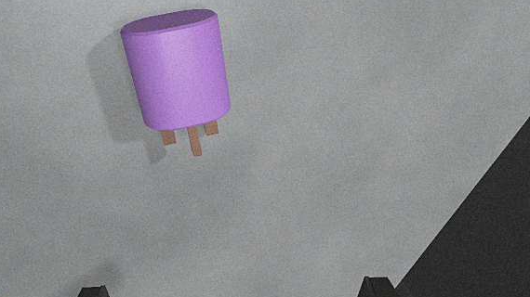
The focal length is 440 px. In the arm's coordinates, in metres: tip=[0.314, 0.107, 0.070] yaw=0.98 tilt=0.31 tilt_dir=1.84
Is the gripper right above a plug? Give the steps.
Plug: pixel (178, 72)
Where the gripper would land: (184, 146)
Offset right in the image ≈ -0.003 m
Offset up in the image ≈ 0.050 m
Image right, in the arm's axes = (cos(yaw), sin(yaw)) = (cos(0.98), sin(0.98)) = (0.557, 0.830)
Image up, in the arm's axes = (-sin(yaw), cos(yaw)) = (-0.830, 0.557)
Move = offset right × image right + offset up × image up = -0.003 × (0.557, 0.830) + 0.050 × (-0.830, 0.557) = (-0.043, 0.025) m
New position = tip + move = (0.314, 0.107) + (-0.043, 0.025) = (0.271, 0.132) m
Length of the move = √((-0.043)² + 0.025²) = 0.050 m
Lined up (within 0.02 m)? 0.050 ≥ 0.02, so no
